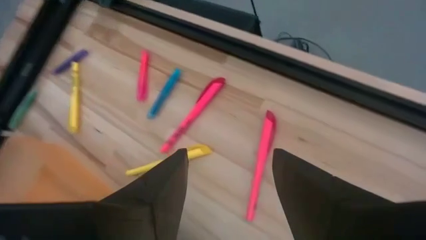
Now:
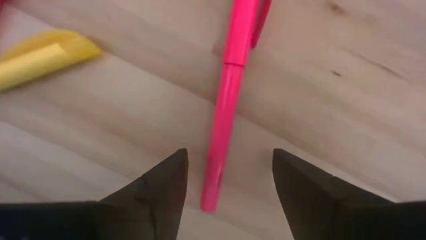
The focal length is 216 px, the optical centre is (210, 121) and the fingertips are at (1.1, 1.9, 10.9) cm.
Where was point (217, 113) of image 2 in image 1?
[255, 177]
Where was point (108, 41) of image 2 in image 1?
[214, 148]
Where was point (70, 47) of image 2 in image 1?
[203, 149]
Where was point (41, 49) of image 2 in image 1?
[194, 150]
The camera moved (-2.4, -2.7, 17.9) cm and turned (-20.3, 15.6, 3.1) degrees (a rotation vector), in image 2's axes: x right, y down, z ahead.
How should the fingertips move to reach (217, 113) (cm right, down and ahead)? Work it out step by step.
Same point in image 1: (255, 177)
Lens distortion: small
Corrected for the turn = (255, 177) rotated by (20.3, -15.6, -3.1) degrees = (195, 98)
Shift in x = 195 - 217 = -22 px
Pixels from centre = 195 - 210 = -15 px
Depth = (focal length * move right - pixels from centre * move ahead) / shift = (216 * (-2.4) - (-15) * 17.9) / (-22) = (-518.4 - (-268.5)) / (-22) = -249.9 / (-22) = 11.4 cm
Right of the camera = (x - centre x) * depth / focal length = (217 - 210) * 11.4 / 216 = 0.4 cm
Down from the camera = (y - centre y) * depth / focal length = (113 - 121) * 11.4 / 216 = -0.4 cm
Offset = (right, down, depth) - fingertips = (0.4, -0.4, 11.4) - (1.1, 1.9, 10.9) = (-0.7, -2.3, 0.5) cm
Between the fingers? no
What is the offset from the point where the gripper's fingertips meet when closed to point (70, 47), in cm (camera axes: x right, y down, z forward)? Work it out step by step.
Same point in image 1: (203, 149)
Lens distortion: small
Corrected for the turn = (203, 149) rotated by (20.3, -15.6, -3.1) degrees = (140, 73)
Shift in x = 140 - 70 = 70 px
Pixels from centre = 140 - 210 = -70 px
Depth = (focal length * move right - pixels from centre * move ahead) / shift = (216 * (-2.4) - (-70) * 17.9) / 70 = (-518.4 - (-1253)) / 70 = 734.6 / 70 = 10.5 cm
Right of the camera = (x - centre x) * depth / focal length = (70 - 210) * 10.5 / 216 = -6.8 cm
Down from the camera = (y - centre y) * depth / focal length = (47 - 121) * 10.5 / 216 = -3.6 cm
Offset = (right, down, depth) - fingertips = (-6.8, -3.6, 10.5) - (1.1, 1.9, 10.9) = (-7.9, -5.5, -0.4) cm
Between the fingers? no
